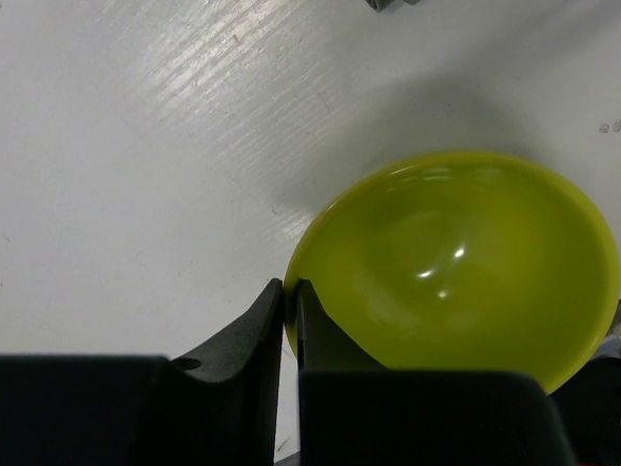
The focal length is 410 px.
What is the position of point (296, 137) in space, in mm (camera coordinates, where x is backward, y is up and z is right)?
(-175, 40, -6)

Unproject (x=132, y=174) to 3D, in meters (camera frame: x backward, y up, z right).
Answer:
(-0.187, 0.027, -0.081)

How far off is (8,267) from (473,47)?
0.243m

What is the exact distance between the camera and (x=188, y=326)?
0.222 meters

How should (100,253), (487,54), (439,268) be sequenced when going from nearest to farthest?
(487,54)
(439,268)
(100,253)

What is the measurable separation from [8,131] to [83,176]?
0.036 meters

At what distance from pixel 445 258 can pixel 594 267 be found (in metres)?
0.055

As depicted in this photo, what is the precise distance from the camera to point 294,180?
0.602 ft

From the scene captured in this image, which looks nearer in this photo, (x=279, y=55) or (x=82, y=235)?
(x=279, y=55)

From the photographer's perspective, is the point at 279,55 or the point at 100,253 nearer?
the point at 279,55

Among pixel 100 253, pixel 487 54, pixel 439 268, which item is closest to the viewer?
pixel 487 54

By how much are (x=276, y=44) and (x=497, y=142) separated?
0.098 m

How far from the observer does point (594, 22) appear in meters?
0.151

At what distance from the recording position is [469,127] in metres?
0.170

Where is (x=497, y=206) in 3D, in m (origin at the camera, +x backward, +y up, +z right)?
(-0.167, 0.011, 0.075)

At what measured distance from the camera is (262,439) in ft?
0.272

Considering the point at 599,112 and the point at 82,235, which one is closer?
the point at 599,112

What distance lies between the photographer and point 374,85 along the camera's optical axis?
165 millimetres

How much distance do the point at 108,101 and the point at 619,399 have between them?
0.954ft

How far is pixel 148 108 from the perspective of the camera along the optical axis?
0.173m

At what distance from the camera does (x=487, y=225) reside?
0.172 metres

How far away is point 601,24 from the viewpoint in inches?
5.96

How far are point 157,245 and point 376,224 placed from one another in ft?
0.350
